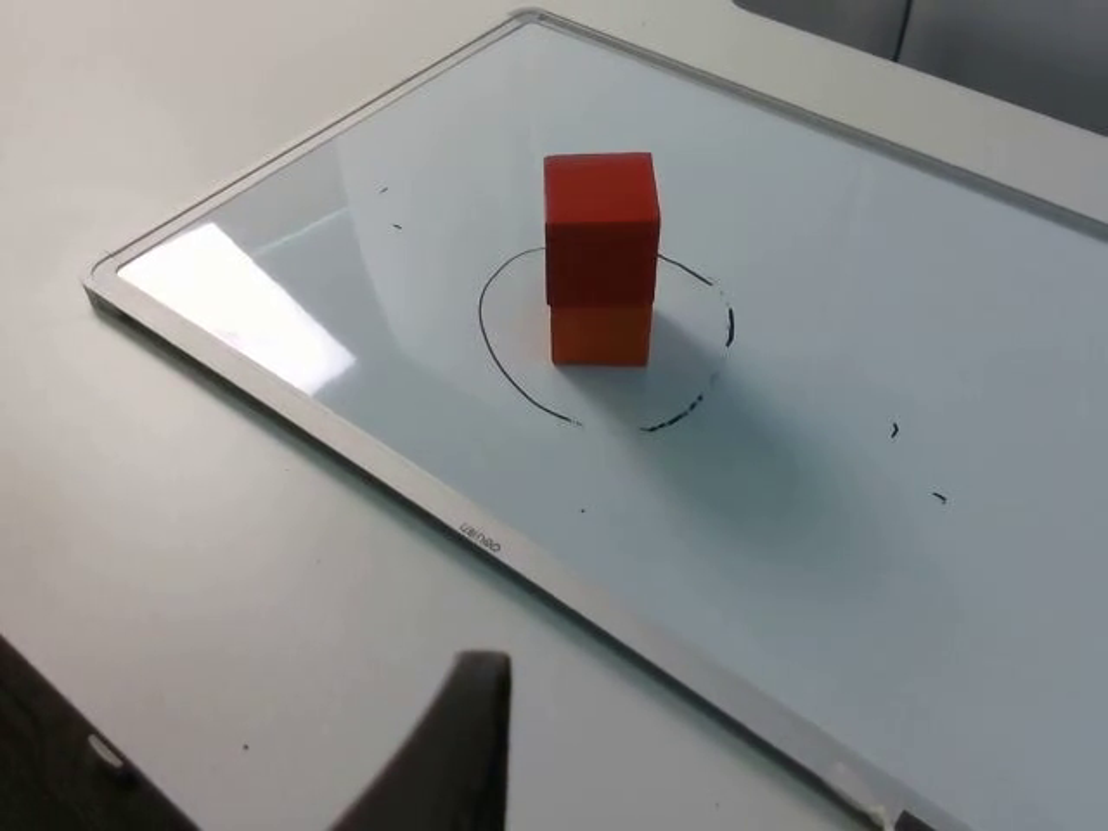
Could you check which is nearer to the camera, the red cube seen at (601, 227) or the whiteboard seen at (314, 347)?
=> The red cube.
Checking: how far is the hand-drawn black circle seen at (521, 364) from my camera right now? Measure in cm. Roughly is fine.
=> 53 centimetres.
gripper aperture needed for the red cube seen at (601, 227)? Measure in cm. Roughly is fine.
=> 5 centimetres.
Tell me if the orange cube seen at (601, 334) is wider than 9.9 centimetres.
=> No.
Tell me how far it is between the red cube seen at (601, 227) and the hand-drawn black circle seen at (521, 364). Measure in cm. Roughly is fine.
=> 10 centimetres.
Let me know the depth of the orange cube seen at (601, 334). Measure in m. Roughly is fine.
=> 0.51 metres.
